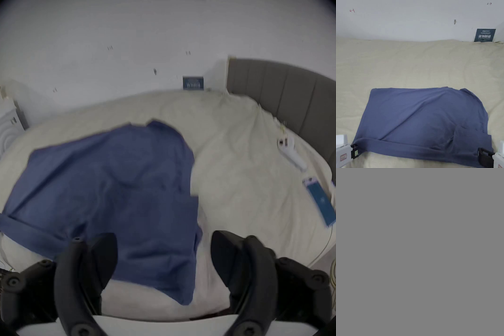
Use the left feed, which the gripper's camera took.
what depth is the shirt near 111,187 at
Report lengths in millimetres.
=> 256 millimetres.
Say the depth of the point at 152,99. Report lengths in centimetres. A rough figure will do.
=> 73 centimetres.
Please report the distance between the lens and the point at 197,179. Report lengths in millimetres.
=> 268 millimetres.
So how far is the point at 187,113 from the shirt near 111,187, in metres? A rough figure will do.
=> 0.41 metres.
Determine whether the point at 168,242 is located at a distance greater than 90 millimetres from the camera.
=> Yes.
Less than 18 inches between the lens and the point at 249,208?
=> Yes.
